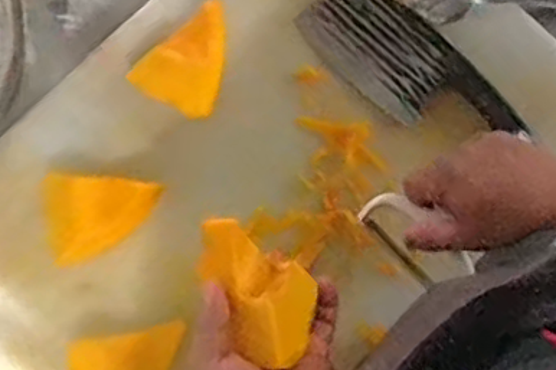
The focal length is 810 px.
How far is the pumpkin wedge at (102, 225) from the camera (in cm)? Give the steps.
Edges: (41, 191), (162, 191)
Real size: about 10.5 cm
Size in pixels = 162 - 41 = 121 px
Distance = focal length * real size / size in pixels = 810 * 10.5 / 121 = 70.3 cm
